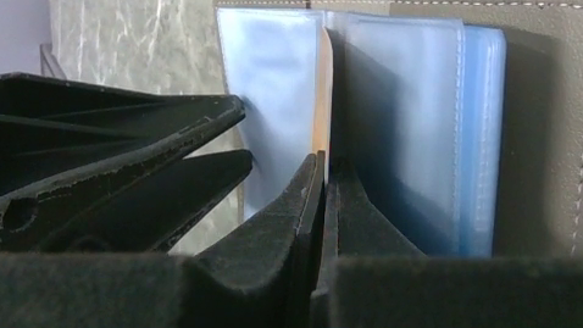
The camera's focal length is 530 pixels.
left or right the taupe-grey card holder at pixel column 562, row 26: Right.
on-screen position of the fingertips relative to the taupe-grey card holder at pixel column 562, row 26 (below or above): Below.
